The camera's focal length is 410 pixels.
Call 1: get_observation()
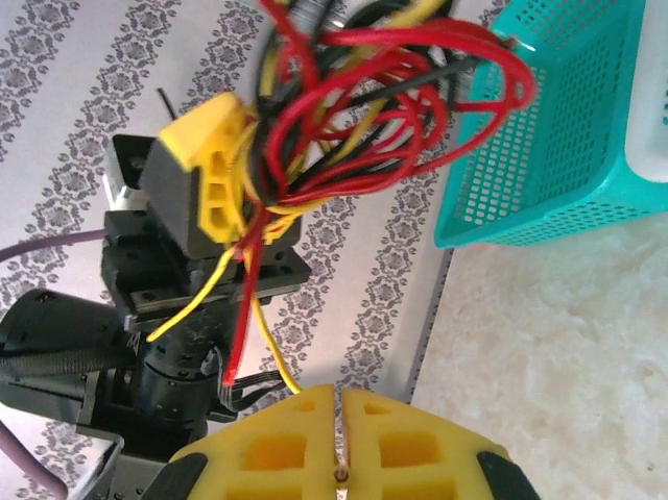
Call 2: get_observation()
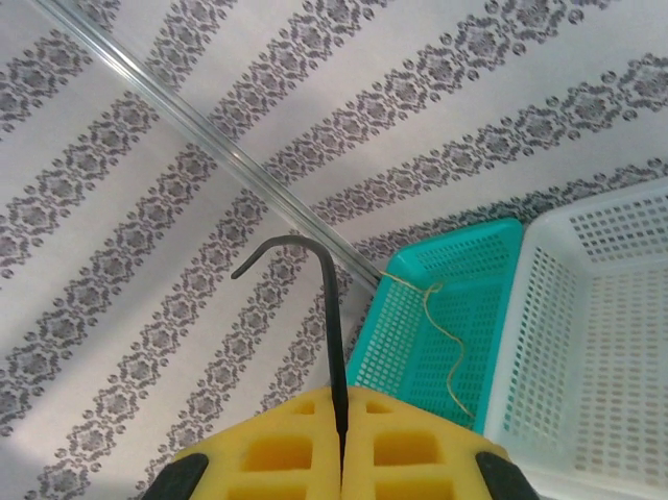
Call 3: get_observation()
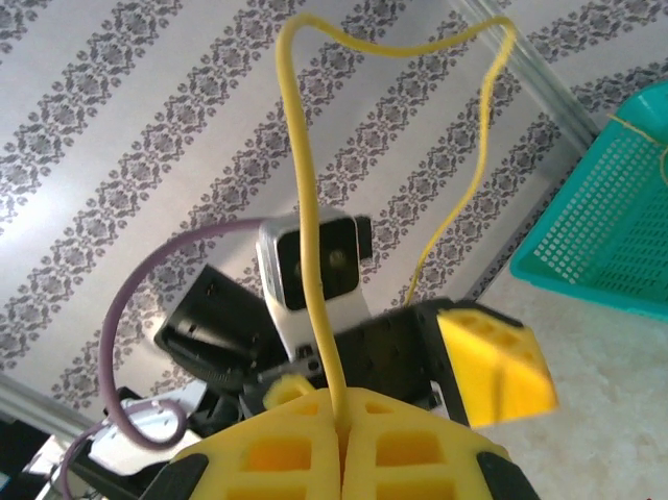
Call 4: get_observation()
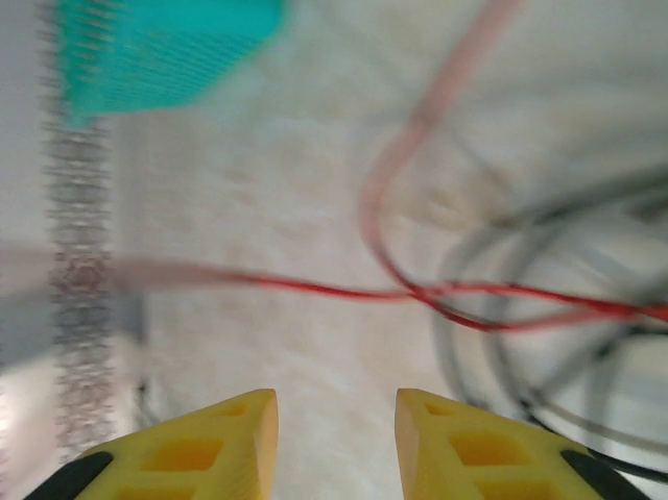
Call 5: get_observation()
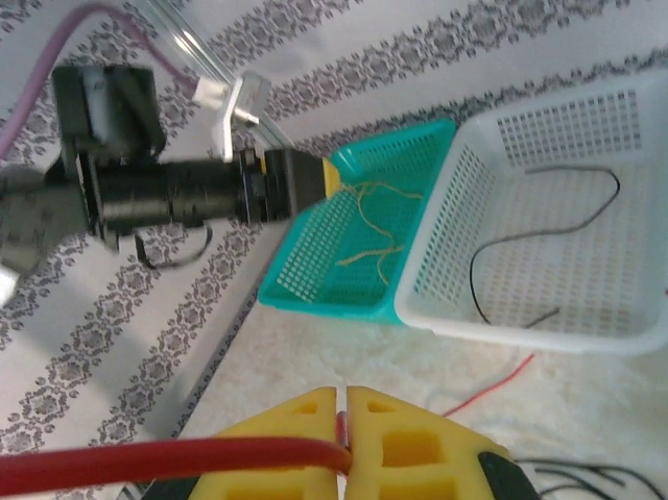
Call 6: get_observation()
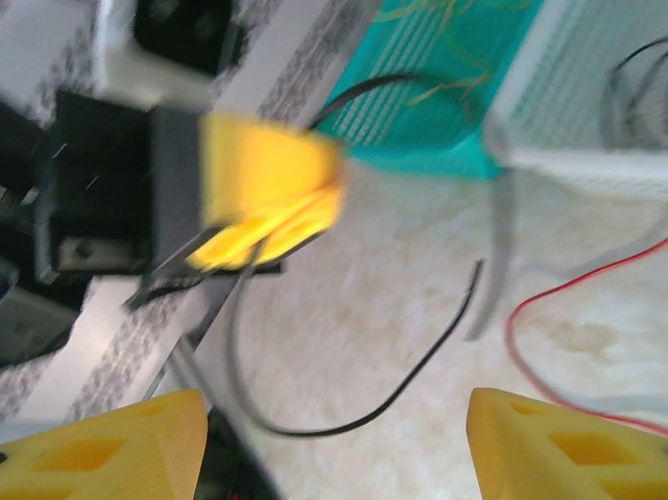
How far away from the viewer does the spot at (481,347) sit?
That's 0.357 meters.

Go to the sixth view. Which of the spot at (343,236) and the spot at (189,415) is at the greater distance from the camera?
The spot at (343,236) is the farther one.

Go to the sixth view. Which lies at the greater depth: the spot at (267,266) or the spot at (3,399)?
The spot at (3,399) is farther.

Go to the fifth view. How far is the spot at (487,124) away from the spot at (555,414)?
~0.395 meters

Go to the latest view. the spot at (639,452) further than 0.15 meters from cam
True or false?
false

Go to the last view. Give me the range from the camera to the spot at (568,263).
That's 0.339 meters.

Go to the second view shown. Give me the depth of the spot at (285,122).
Approximately 0.706 meters.

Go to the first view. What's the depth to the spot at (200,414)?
Roughly 0.250 meters from the viewpoint.

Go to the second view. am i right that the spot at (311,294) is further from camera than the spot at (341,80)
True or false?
true

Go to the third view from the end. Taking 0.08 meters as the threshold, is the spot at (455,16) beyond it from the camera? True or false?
true

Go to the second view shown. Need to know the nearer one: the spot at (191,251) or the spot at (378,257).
That's the spot at (191,251).

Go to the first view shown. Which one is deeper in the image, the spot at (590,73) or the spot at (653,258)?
That's the spot at (590,73).

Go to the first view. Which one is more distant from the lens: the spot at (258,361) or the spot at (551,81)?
The spot at (258,361) is the farther one.

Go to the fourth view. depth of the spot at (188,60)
0.276 meters.

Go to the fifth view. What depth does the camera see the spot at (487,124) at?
I'd say 0.593 meters.

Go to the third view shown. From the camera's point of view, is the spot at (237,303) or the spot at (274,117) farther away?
The spot at (274,117) lies farther out.

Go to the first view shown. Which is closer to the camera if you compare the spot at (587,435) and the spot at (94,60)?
I'd say the spot at (587,435).

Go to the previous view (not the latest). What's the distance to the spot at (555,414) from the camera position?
Roughly 0.411 meters from the viewpoint.

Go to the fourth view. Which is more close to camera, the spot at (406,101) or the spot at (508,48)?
It looks like the spot at (508,48) is nearer.

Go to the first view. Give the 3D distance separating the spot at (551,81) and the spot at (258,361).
0.601 meters or so.

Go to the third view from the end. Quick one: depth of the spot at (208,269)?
Estimated at 0.392 meters.

